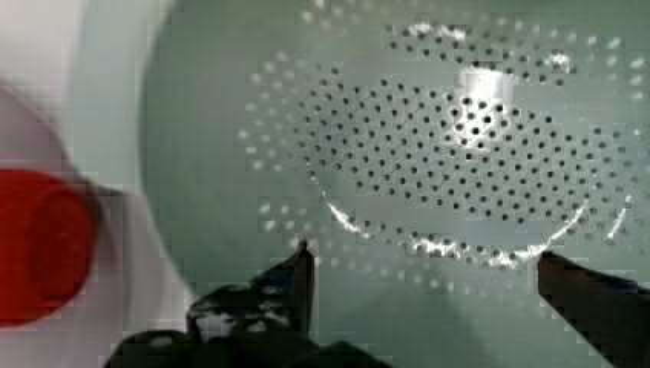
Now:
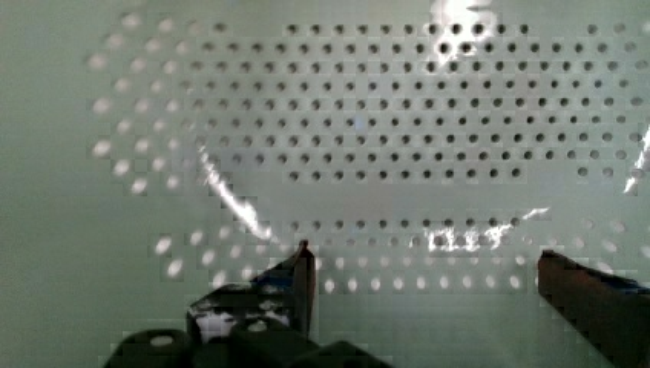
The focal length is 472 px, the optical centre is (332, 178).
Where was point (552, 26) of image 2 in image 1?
out of view
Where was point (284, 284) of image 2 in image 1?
on the gripper
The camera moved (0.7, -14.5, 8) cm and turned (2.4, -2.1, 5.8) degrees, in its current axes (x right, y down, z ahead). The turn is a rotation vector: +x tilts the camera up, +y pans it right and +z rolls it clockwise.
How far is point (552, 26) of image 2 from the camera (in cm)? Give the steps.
Match in image 1: out of view, so can't triangulate
Depth: about 17.9 cm
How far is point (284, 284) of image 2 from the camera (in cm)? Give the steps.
Match in image 1: it moves with the camera, so can't triangulate
Depth: about 12.7 cm
